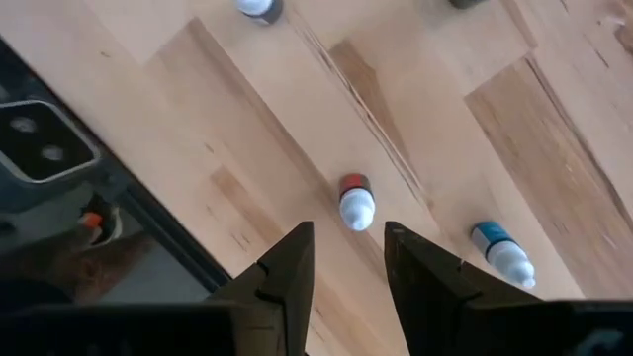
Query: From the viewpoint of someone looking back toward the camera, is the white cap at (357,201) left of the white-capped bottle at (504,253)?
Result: no
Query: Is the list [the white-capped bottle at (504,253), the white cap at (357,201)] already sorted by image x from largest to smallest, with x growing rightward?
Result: yes
